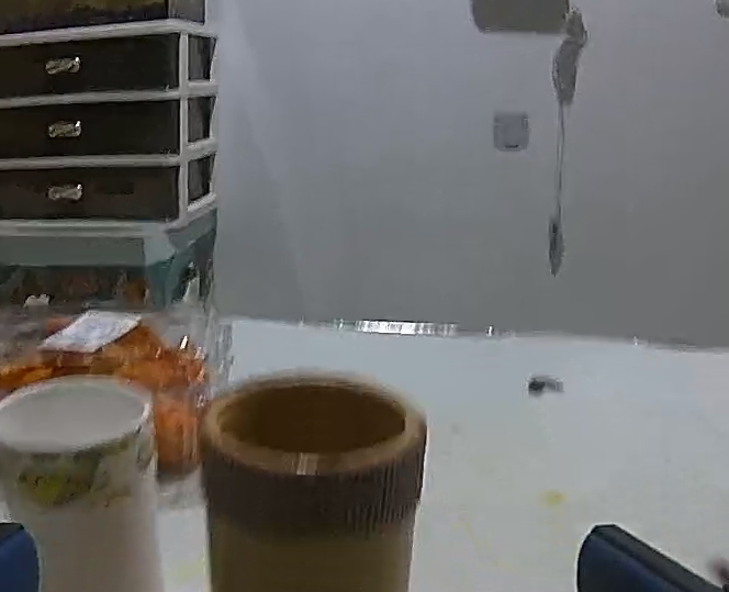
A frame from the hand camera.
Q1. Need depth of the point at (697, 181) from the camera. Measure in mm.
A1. That's 1221 millimetres.

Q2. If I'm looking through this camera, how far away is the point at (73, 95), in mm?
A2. Around 1078 millimetres.

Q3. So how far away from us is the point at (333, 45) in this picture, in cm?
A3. Around 124.3 centimetres.

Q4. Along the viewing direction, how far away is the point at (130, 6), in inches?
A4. The camera is 42.5 inches from the point at (130, 6).

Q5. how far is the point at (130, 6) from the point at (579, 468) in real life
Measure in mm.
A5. Looks like 914 millimetres.

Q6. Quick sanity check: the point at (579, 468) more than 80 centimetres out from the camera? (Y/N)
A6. N

